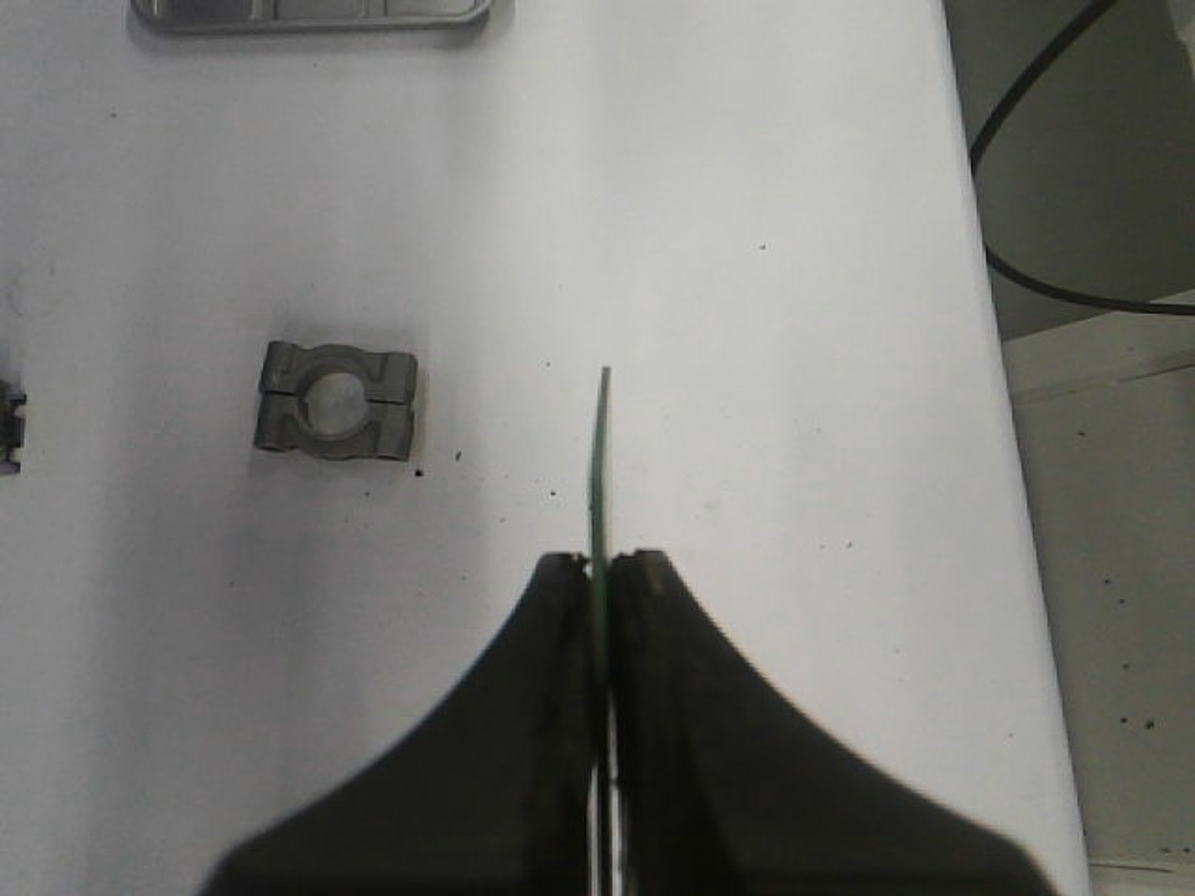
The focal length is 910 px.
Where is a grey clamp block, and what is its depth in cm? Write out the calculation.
Location: (295, 374)
Edge pixels: (262, 397), (411, 406)
Size in pixels = √((411 − 262)² + (406 − 397)²) = 149 px
Actual size ≈ 5.2 cm
Depth = focal length × actual size ÷ size in pixels = 910 × 5.2 ÷ 149 = 31.8 cm
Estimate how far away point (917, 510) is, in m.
0.319
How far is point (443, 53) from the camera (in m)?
0.367
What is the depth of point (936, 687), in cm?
30.4
